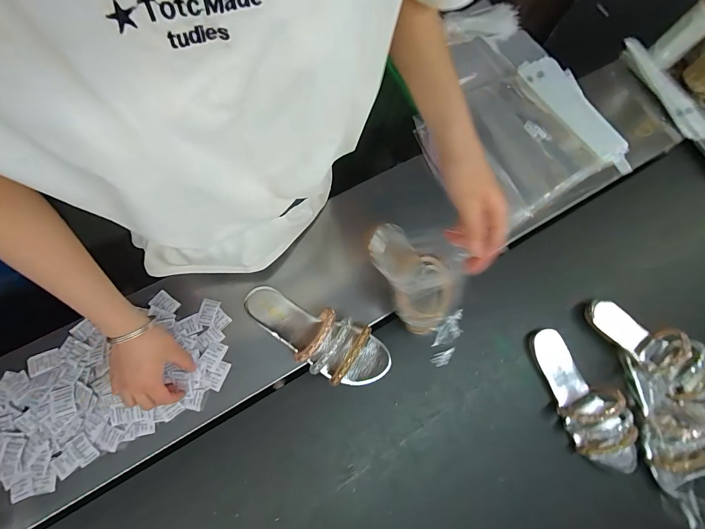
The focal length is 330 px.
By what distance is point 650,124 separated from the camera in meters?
0.763

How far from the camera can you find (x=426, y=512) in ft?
1.632

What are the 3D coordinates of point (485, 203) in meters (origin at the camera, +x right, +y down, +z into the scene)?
(0.128, -0.059, 0.316)

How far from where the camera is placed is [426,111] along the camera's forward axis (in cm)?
33.9

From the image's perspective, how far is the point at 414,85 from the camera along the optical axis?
339 mm

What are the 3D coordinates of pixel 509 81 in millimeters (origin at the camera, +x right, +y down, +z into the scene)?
(360, -421, 757)

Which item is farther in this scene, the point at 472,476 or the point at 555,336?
the point at 555,336

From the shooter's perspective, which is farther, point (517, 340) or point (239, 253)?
point (517, 340)

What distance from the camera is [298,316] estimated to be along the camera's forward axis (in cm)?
52.6

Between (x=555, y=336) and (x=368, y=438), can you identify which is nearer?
(x=368, y=438)

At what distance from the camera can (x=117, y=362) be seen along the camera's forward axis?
416 millimetres

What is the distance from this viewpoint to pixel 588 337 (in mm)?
602

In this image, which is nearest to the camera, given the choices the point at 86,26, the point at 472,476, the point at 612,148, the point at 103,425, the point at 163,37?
the point at 86,26

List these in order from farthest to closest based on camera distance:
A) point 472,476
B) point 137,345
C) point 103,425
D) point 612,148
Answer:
1. point 612,148
2. point 472,476
3. point 103,425
4. point 137,345

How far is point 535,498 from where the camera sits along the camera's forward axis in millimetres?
522

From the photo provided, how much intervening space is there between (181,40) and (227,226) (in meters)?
0.188

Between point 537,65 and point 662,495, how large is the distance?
0.850 meters

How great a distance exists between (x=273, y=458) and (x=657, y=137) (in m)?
1.048

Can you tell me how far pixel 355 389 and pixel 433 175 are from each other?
16.60 inches

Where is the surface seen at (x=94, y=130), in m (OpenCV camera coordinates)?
(-0.144, -0.075, 0.184)

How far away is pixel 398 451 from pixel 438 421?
0.083 m

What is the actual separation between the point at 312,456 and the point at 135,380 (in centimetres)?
27.9

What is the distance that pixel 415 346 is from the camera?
0.581 meters
